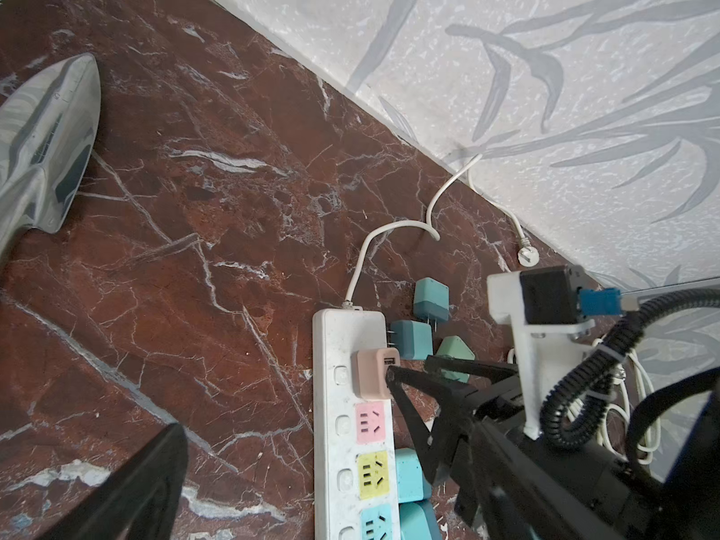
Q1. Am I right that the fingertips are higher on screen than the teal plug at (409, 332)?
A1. No

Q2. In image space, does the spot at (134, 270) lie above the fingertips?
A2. Yes

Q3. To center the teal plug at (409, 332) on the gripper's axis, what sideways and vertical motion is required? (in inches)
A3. Right by 3.7 in, down by 5.3 in

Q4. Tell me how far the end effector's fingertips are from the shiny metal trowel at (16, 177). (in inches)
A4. 11.7 in

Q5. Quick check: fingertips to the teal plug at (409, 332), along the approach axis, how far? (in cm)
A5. 22.2 cm

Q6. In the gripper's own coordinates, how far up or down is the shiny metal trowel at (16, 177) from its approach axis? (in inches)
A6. Up by 1.7 in

